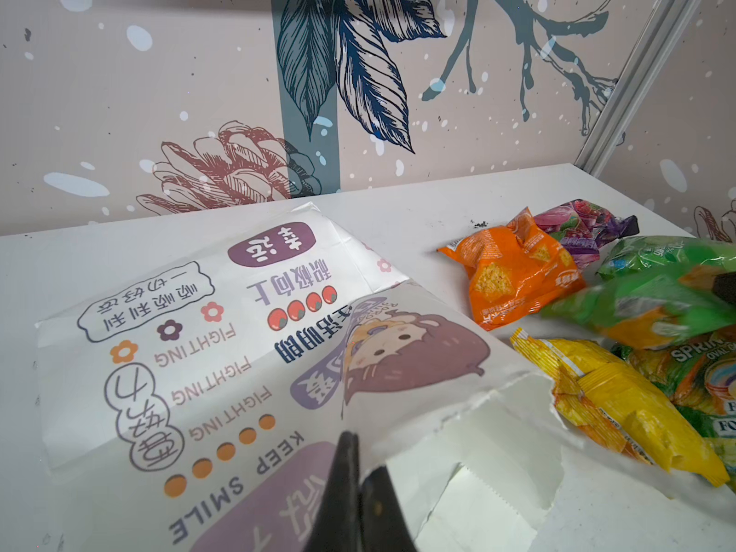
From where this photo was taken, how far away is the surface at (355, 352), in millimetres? 158 millimetres
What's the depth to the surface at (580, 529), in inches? 9.1 inches
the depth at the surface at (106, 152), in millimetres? 384 millimetres
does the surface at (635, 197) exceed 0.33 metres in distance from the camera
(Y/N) Y
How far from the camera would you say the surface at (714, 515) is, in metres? 0.246 metres
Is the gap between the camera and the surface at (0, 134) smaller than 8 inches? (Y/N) N
